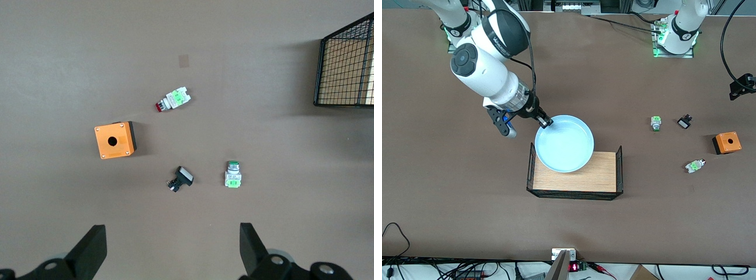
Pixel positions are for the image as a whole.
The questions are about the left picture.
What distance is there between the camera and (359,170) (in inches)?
23.07

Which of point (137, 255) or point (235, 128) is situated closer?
point (235, 128)

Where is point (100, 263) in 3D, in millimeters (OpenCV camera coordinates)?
(-54, 75, 138)

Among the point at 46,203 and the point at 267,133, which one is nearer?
the point at 267,133

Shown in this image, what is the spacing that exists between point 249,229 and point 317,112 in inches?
20.74

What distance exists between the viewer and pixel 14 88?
0.563 metres

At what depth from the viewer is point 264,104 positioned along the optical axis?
56.1 centimetres

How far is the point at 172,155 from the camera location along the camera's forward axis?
58.8cm

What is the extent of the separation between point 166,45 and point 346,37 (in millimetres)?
410

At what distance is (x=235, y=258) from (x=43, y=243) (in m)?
0.551

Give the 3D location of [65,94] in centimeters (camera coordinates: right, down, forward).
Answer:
(-30.8, -12.1, 56.4)

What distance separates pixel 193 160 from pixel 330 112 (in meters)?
0.363

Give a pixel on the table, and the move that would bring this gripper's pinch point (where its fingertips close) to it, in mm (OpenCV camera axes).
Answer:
(174,248), offset (-30, 237, 473)

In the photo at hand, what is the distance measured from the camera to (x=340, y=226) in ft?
2.019

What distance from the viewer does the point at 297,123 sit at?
0.567 metres

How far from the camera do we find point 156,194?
0.608 m

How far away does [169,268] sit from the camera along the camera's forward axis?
25.56 inches
